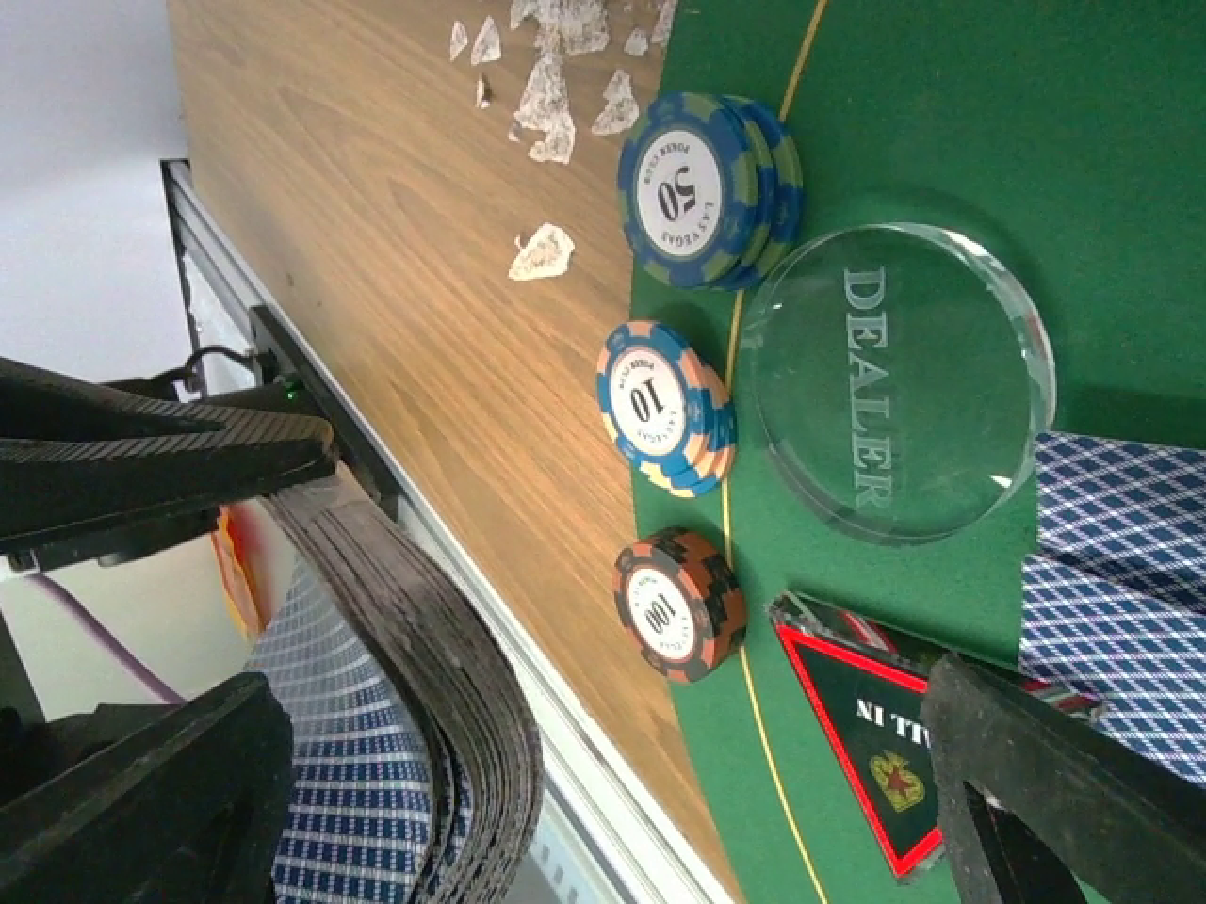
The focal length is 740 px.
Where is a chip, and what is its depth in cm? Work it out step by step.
Pixel: (681, 601)
Opposite edges: (641, 540), (718, 663)
Apparent size = sqrt((718 - 641)^2 + (663 - 540)^2) = 145 px
Actual size: about 3.7 cm
Distance from the camera = focal length * actual size / apparent size = 740 * 3.7 / 145 = 18.9 cm
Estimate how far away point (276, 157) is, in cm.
38.7
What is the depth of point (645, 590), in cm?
20.1
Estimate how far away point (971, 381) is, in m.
0.123
